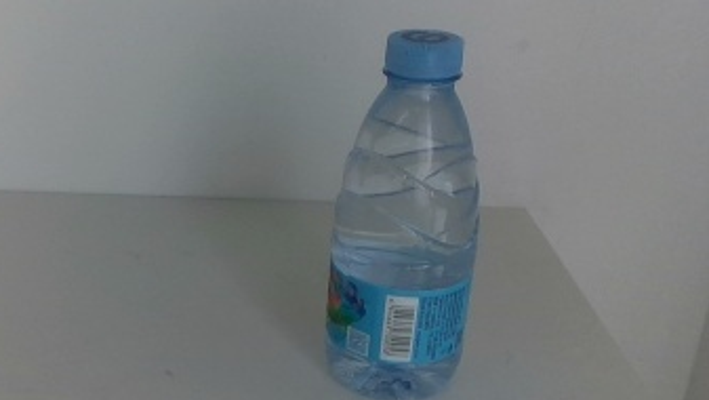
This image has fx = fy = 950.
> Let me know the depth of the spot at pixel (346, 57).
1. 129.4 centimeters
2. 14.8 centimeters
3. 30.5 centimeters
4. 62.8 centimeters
4
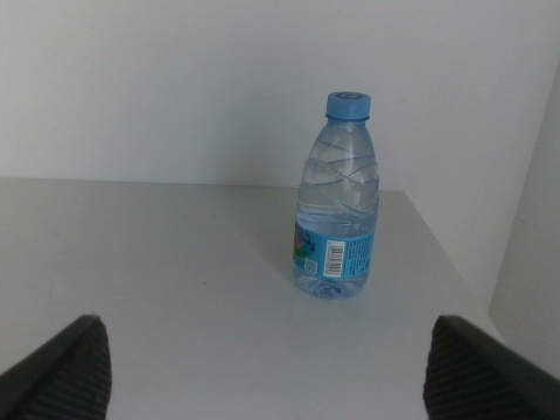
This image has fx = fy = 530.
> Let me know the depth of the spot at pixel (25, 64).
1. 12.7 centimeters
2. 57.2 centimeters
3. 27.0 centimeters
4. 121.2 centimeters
2
